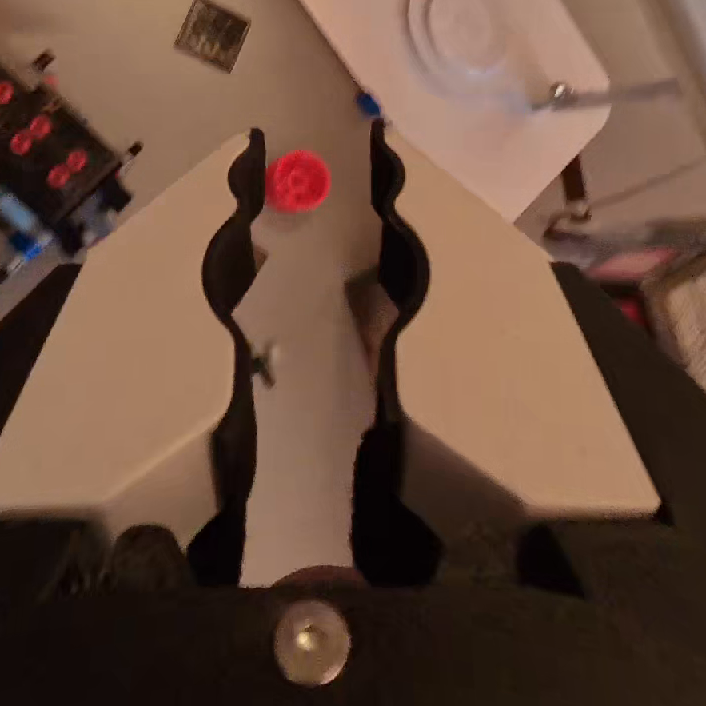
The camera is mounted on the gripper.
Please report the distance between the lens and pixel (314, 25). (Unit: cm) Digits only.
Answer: 32.9
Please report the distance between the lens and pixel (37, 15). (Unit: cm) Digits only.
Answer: 26.5
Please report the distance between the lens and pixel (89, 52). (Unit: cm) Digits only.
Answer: 27.8
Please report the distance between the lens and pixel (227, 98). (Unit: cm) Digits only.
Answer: 31.2
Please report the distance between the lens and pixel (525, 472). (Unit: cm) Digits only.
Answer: 7.2
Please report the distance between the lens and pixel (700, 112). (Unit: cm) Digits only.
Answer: 24.8
